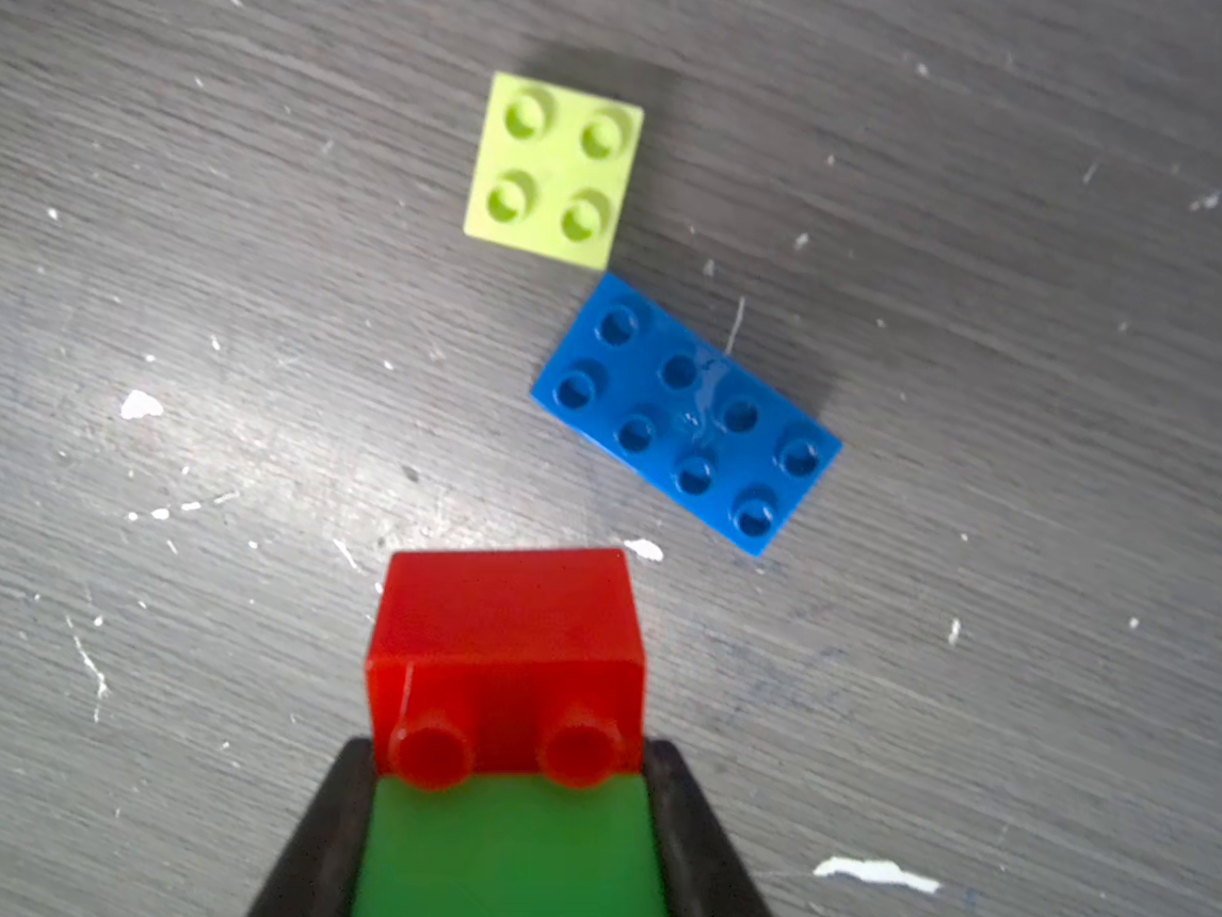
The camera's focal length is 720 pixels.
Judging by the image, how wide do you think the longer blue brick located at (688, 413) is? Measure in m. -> 0.031 meters
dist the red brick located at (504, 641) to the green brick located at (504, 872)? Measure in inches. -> 0.8 inches
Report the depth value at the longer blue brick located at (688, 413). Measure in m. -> 0.157 meters
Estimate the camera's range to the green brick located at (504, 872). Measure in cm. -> 7.2 centimeters
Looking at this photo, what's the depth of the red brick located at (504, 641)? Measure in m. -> 0.078 meters
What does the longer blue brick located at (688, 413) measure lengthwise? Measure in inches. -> 2.5 inches
